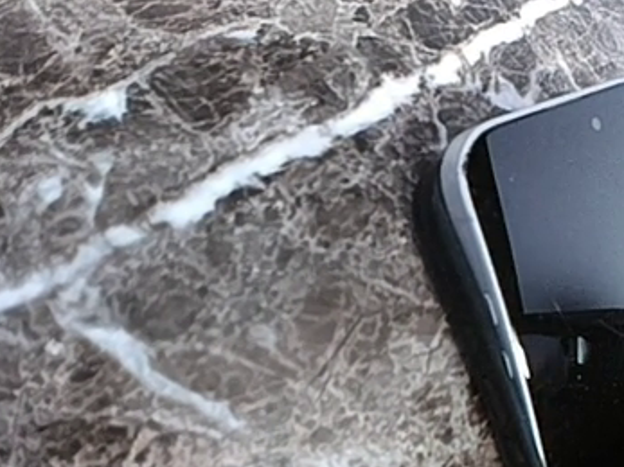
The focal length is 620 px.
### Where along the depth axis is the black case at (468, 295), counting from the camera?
0.119 meters

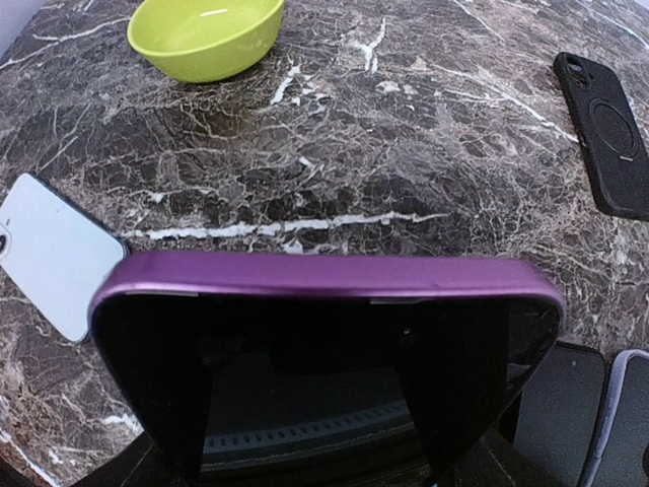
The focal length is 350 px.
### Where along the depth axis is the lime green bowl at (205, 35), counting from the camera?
0.227 meters

